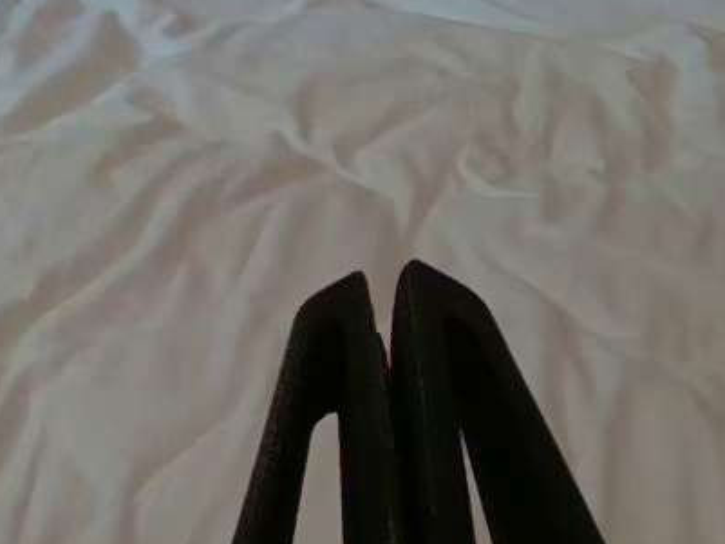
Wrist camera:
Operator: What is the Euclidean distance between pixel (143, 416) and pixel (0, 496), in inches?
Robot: 2.4in.
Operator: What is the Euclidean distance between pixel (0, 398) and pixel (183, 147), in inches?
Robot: 7.3in.
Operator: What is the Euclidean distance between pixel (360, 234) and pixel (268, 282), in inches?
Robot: 2.3in.
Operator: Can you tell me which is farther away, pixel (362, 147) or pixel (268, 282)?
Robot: Pixel (362, 147).
